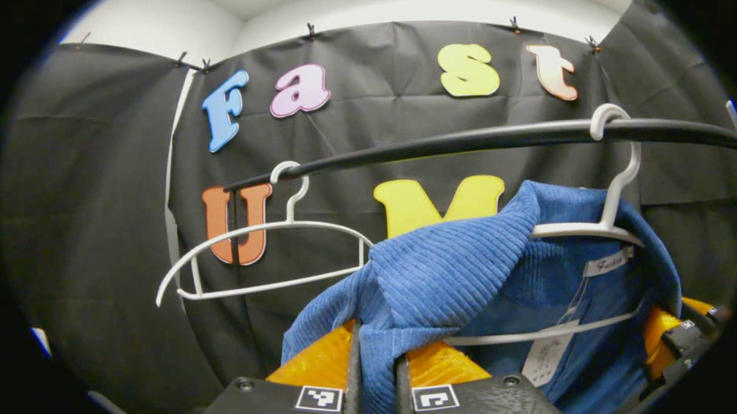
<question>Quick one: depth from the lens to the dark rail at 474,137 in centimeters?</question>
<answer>15.9</answer>
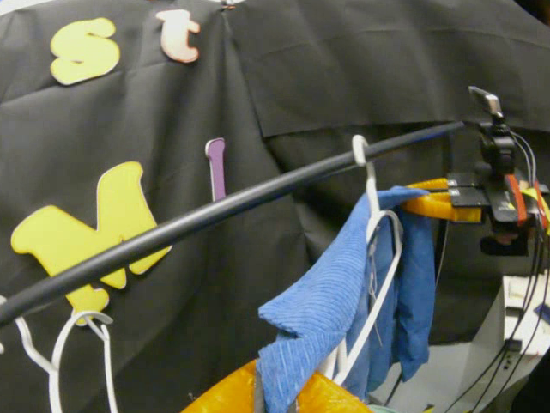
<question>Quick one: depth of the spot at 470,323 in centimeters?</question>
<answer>103.9</answer>
